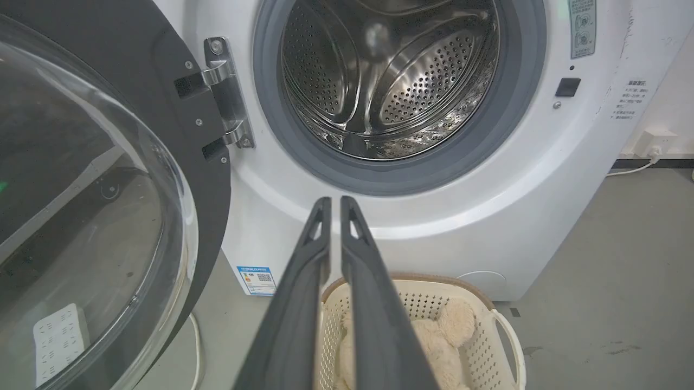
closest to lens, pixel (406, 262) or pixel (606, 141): Pixel (606, 141)
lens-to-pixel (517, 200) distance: 382 millimeters
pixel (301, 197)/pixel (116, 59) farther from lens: Pixel (301, 197)
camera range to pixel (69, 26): 175 millimeters
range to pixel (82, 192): 224 millimeters
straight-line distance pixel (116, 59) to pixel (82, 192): 119 millimeters
